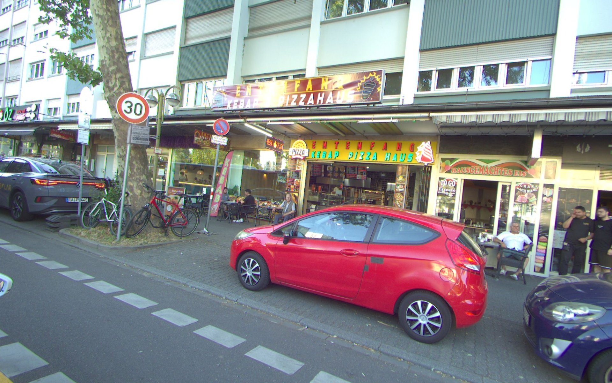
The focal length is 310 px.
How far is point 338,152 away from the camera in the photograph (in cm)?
1052

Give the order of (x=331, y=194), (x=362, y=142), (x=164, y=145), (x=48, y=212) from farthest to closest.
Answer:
(x=331, y=194) → (x=164, y=145) → (x=362, y=142) → (x=48, y=212)

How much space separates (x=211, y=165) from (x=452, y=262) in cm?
2050

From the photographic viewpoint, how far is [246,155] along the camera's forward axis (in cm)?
1330

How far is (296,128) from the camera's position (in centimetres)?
1071

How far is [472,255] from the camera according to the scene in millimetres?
3624

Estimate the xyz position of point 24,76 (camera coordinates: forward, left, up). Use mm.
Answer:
(23593, 21202, 8936)

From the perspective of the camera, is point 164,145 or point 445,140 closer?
point 445,140

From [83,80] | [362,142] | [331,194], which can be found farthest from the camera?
[331,194]

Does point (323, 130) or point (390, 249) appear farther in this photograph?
point (323, 130)

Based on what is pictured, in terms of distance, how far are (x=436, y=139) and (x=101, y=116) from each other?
1431 centimetres

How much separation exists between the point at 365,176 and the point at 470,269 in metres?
10.1

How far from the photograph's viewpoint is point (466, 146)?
866 cm

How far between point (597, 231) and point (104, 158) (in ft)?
70.6

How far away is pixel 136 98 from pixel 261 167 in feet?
20.5

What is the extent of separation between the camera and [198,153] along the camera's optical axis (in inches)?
681

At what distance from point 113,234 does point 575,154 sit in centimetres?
1066

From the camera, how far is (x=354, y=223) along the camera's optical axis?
4101 mm

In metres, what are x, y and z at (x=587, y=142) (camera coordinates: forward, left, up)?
(7.40, -6.59, 1.29)

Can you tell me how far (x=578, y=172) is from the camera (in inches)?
316

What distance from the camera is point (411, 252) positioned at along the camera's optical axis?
12.4 ft

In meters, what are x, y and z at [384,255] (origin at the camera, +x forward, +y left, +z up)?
(3.85, -0.95, -0.65)
